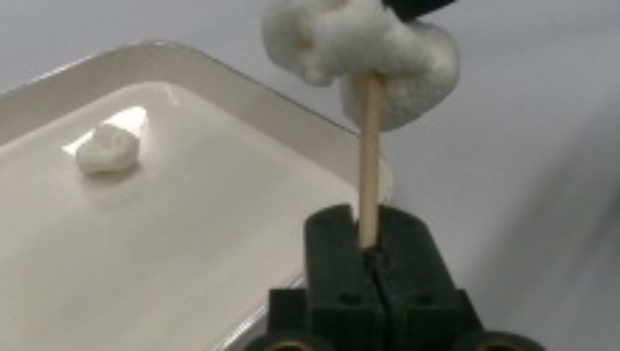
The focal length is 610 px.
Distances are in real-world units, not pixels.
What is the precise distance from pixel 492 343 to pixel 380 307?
15mm

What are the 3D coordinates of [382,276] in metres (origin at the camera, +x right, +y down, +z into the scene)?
(0.010, 0.014, 0.086)

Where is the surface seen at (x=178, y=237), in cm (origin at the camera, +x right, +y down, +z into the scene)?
(-4.7, 2.2, 21.3)

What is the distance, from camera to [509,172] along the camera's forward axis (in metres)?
0.26

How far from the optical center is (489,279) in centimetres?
21.2

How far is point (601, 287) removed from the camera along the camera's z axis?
21.3 centimetres

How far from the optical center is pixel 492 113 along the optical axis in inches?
11.51

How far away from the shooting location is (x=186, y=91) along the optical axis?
0.28 m

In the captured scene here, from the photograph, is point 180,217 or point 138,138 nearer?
point 180,217

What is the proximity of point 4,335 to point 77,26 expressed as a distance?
0.20m

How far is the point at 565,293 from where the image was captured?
20.9 centimetres

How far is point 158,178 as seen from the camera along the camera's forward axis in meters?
0.23

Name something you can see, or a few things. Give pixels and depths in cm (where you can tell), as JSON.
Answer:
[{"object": "wooden skewer", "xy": [368, 153]}, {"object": "white marshmallow", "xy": [349, 29], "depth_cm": 8.1}]

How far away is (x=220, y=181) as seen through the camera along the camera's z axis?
0.24 meters

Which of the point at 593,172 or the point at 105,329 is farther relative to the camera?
the point at 593,172

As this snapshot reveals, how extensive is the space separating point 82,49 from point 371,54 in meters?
0.26

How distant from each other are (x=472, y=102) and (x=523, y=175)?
2.17 inches

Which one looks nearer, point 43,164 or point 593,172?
point 43,164
